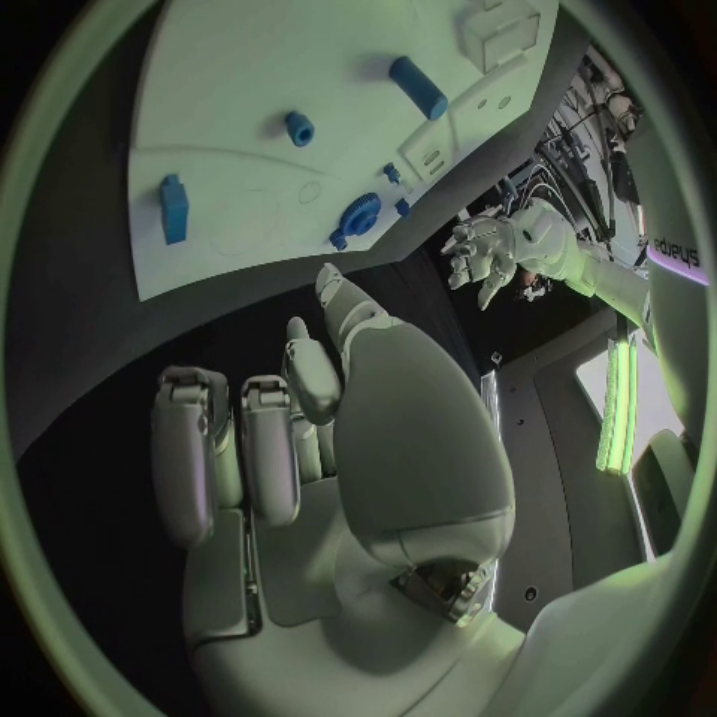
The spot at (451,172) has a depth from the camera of 27.6 cm.
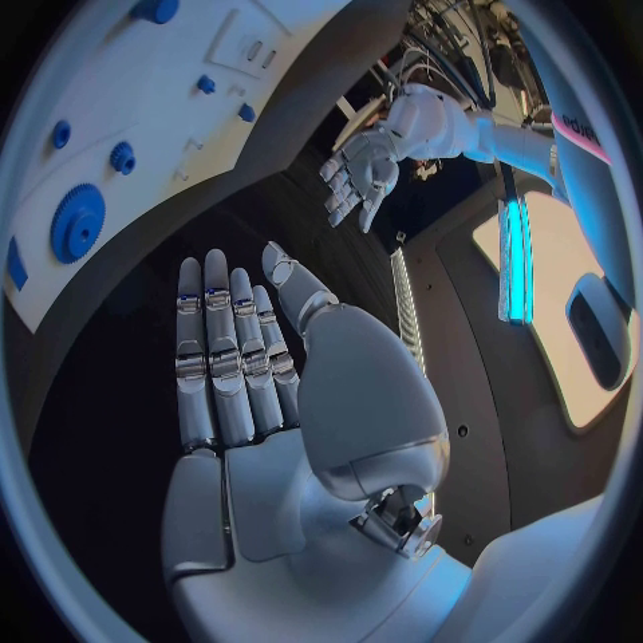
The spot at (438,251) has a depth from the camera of 215.0 cm.
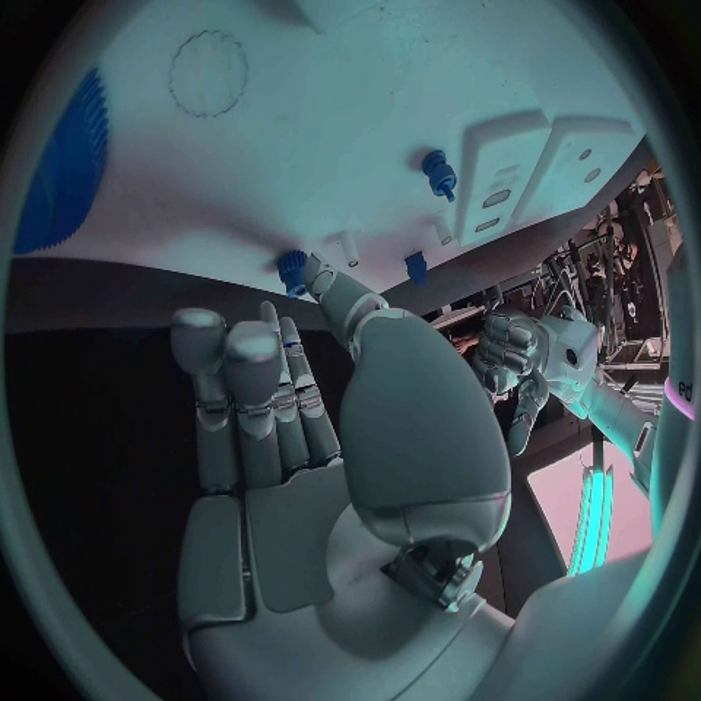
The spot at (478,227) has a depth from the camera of 13.6 cm.
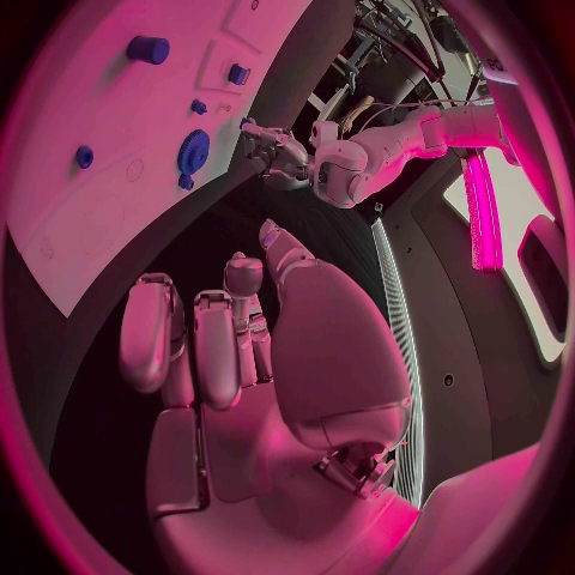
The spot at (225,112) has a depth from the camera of 19.7 cm.
